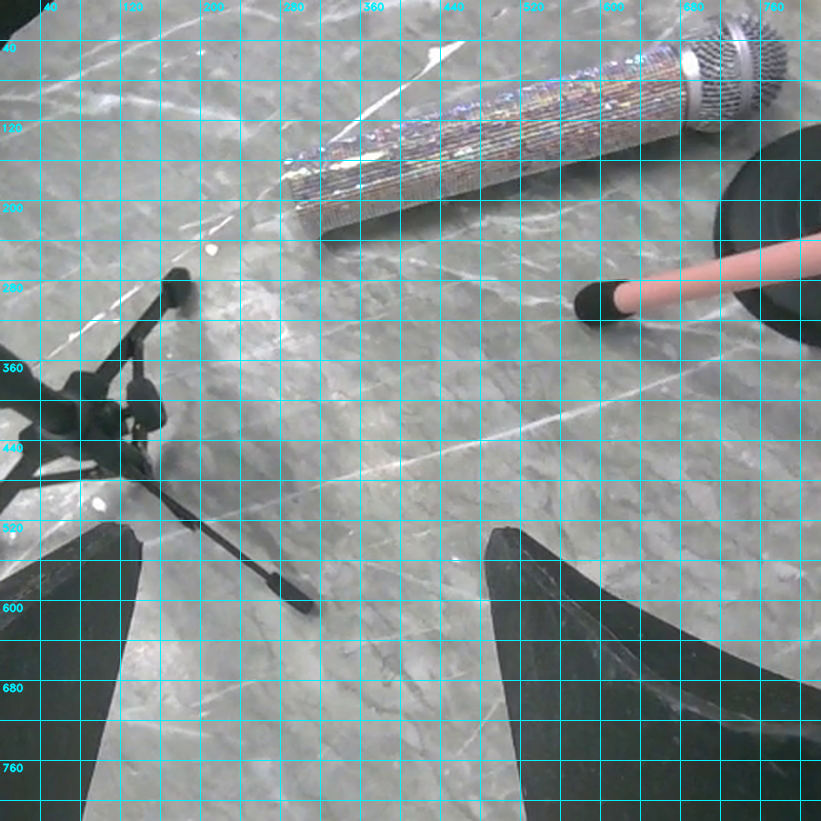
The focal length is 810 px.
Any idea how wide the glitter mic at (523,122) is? Approximately 3.9 centimetres.
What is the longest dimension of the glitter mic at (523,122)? 22.8 centimetres or so.
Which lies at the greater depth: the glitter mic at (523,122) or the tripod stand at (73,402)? the glitter mic
